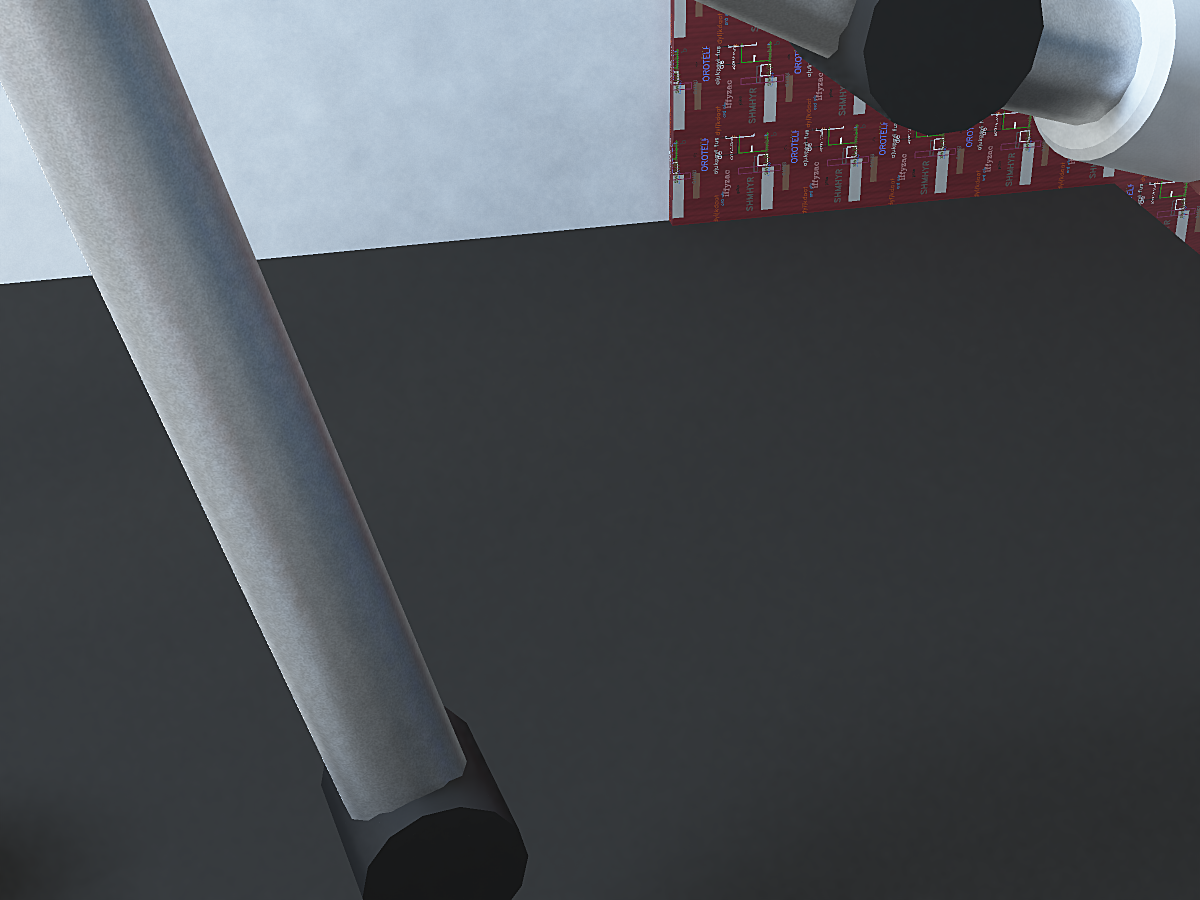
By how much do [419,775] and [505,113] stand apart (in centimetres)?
77.5

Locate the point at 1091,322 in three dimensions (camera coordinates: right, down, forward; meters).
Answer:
(0.308, -0.080, 1.232)

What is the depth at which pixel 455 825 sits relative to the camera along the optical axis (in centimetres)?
61.7

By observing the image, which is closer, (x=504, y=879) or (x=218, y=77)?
(x=504, y=879)

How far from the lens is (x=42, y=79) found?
1.568 ft

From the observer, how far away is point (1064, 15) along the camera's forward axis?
0.56 m

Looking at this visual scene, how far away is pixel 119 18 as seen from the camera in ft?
1.57

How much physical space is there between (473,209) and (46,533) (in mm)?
431

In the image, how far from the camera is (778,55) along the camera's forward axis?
4.359ft

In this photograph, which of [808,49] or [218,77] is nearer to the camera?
[808,49]

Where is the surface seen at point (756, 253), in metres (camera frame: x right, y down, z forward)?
(0.106, -0.133, 1.330)

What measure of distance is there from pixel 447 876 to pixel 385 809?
0.03m

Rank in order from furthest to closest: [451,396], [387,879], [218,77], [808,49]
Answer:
[218,77] > [451,396] > [387,879] > [808,49]

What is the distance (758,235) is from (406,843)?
2.652ft

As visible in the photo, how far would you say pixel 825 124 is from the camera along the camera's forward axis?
4.464 ft

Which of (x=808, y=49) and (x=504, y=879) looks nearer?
(x=808, y=49)

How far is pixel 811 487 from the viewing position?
1.06 meters

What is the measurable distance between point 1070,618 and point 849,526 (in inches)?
5.10

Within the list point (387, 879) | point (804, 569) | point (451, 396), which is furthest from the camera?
point (451, 396)

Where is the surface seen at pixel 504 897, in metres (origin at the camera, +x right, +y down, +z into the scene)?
(-0.031, 0.145, 0.638)

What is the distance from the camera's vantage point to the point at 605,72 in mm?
1319

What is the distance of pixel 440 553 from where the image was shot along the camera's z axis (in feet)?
3.30

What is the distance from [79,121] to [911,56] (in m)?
0.22
